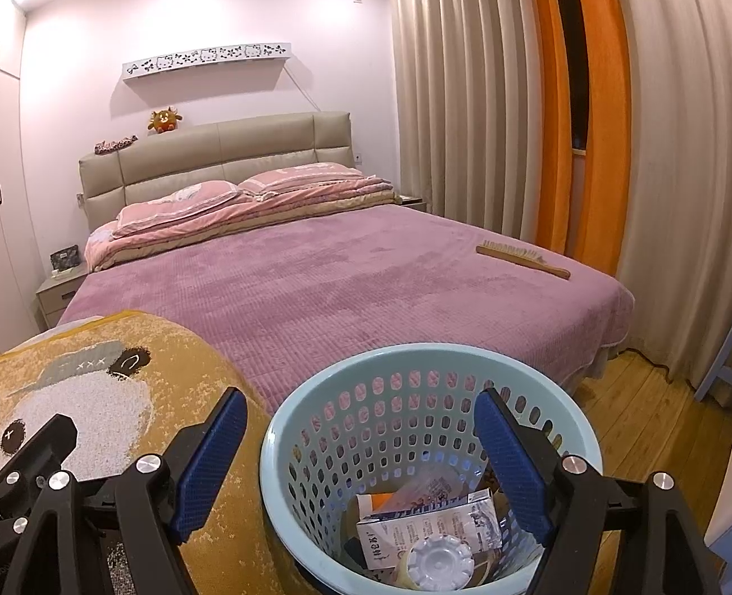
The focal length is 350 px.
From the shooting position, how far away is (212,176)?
74.35 inches

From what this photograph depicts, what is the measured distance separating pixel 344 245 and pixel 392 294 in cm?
46.7

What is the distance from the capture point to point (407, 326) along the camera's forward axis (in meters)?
0.714

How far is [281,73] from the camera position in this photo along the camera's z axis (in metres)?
2.041

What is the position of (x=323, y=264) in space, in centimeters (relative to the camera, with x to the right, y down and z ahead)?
(-13.4, -10.3, 108.5)

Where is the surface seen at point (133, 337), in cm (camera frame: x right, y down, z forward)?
(-27.6, 4.6, 34.2)

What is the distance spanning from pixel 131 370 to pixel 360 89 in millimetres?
2689

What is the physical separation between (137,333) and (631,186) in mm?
1789

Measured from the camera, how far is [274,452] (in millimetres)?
234

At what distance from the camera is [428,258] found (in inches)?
42.74

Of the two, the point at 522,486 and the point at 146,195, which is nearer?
the point at 522,486

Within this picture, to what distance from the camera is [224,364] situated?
1.025 ft

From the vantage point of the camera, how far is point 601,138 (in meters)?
1.204

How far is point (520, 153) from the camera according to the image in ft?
5.368

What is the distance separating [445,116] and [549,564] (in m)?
2.362

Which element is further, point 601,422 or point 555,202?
point 555,202

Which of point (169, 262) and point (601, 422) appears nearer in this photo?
point (601, 422)
